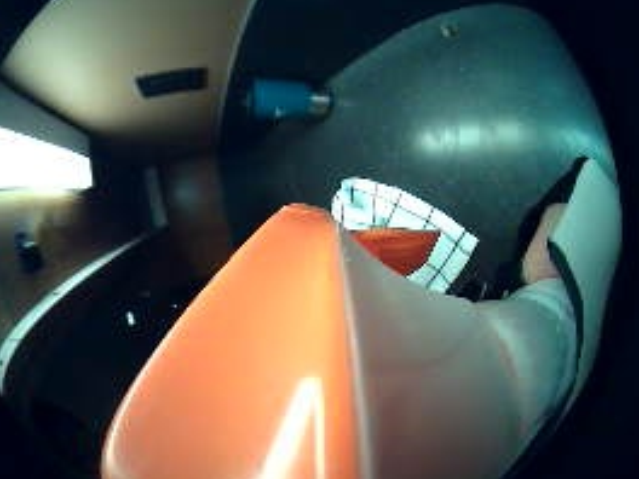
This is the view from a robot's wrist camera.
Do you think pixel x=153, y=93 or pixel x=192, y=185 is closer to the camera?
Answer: pixel x=153, y=93
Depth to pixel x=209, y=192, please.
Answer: 0.848 m
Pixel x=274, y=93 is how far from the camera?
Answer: 0.280 m
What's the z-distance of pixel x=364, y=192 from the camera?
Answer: 0.334 m
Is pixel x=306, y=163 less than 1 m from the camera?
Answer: yes
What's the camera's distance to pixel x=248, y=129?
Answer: 0.565 m
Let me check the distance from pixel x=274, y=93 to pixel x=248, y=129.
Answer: 0.352 m
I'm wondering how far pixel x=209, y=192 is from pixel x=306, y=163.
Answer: 0.630 m
